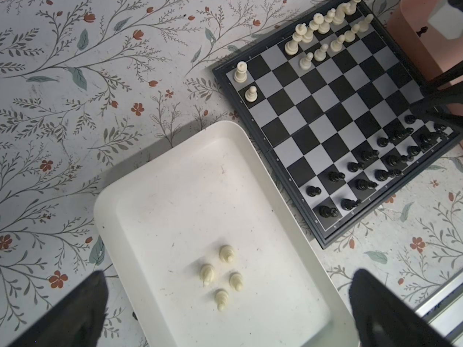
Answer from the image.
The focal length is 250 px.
Is the black pawn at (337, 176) closer to the image's right edge than to its left edge?
Yes
Were the black pawn dragged directly toward the gripper, would it drift right or left in this view?
Left
